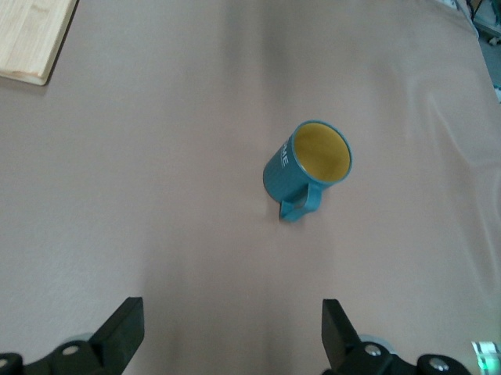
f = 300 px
(1) In the image from the wrist camera, what shift lines the gripper up on the cup near (311, 162)?
Solution: Right 9.0 centimeters and up 7.9 centimeters
(2) What's the approach-axis offset to the cup near (311, 162) from the fingertips?
Solution: 25.8 centimeters
